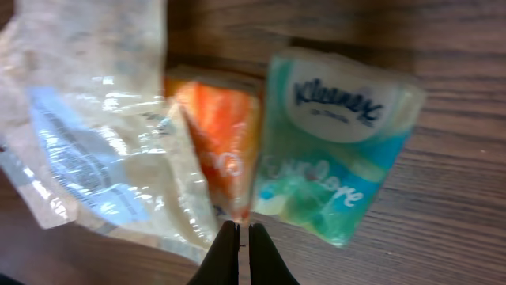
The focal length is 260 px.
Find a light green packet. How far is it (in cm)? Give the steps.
Position in the image: (343, 105)
Endpoints: (265, 117), (389, 168)
Size in the image = √((389 − 265)² + (168 − 117)²) = 134 px
Real size ≈ 4.8 cm
Depth = focal length × real size / size in the image = 260 × 4.8 / 134 = 9.3 cm
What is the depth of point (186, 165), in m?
0.115
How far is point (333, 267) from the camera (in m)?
0.161
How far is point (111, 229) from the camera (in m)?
0.162
